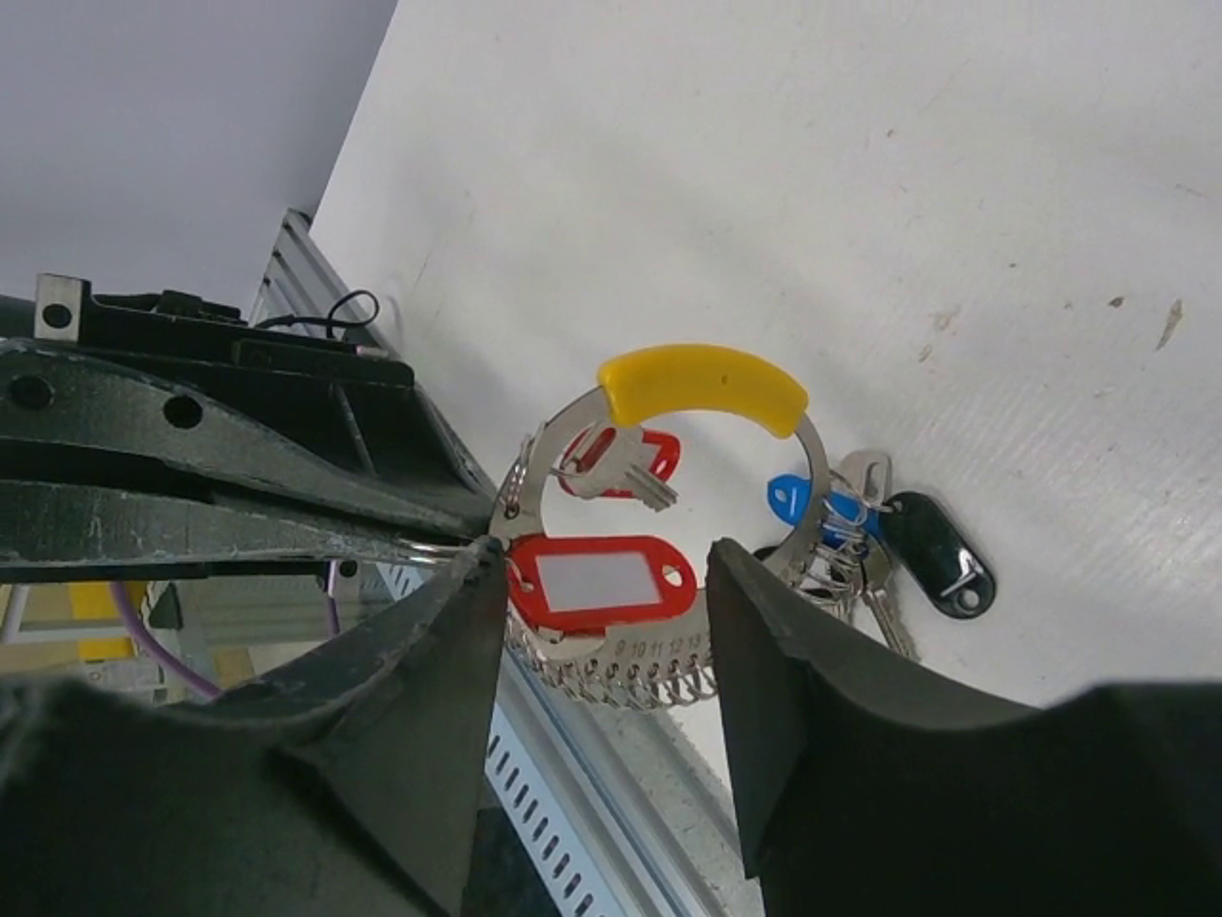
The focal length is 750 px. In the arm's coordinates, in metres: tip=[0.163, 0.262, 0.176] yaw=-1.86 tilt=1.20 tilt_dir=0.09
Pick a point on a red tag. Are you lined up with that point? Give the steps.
Red tag: at (569, 583)
Going straight down, the gripper lands at: (919, 567)
Gap right in the picture ≈ -0.019 m
Gap up in the picture ≈ -0.006 m
Picture right, in the arm's axes = (cos(yaw), sin(yaw)) = (cos(-1.86), sin(-1.86)) = (-0.285, -0.958)
Picture up, in the arm's axes = (-sin(yaw), cos(yaw)) = (0.958, -0.285)
Move = gap right × picture right + gap up × picture up = -0.019 × (-0.285, -0.958) + (-0.006) × (0.958, -0.285) = (0.000, 0.020) m
New position = tip + move = (0.163, 0.262) + (0.000, 0.020) = (0.163, 0.282) m
Distance to move = √(0.000² + 0.020²) = 0.02000 m
Lined up (within 0.02 m)? 0.02000 ≥ 0.02, so no
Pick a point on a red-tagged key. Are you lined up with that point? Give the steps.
Red-tagged key: at (587, 449)
Going straight down, the gripper lands at: (919, 567)
Gap right in the picture ≈ -0.021 m
Gap up in the picture ≈ 0.026 m
Picture right, in the arm's axes = (cos(yaw), sin(yaw)) = (cos(-1.86), sin(-1.86)) = (-0.285, -0.958)
Picture up, in the arm's axes = (-sin(yaw), cos(yaw)) = (0.958, -0.285)
Move = gap right × picture right + gap up × picture up = -0.021 × (-0.285, -0.958) + 0.026 × (0.958, -0.285) = (0.031, 0.013) m
New position = tip + move = (0.163, 0.262) + (0.031, 0.013) = (0.194, 0.275) m
Distance to move = √(0.031² + 0.013²) = 0.034 m
Lined up (within 0.02 m)? 0.034 ≥ 0.02, so no
